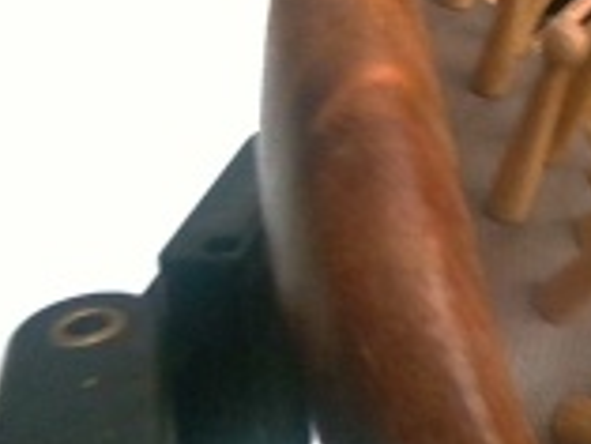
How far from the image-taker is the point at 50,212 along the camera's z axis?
1.045ft

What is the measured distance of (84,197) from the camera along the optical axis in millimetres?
330

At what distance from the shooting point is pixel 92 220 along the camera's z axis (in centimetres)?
32.4

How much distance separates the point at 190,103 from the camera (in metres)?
0.395

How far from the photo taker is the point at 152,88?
1.282ft
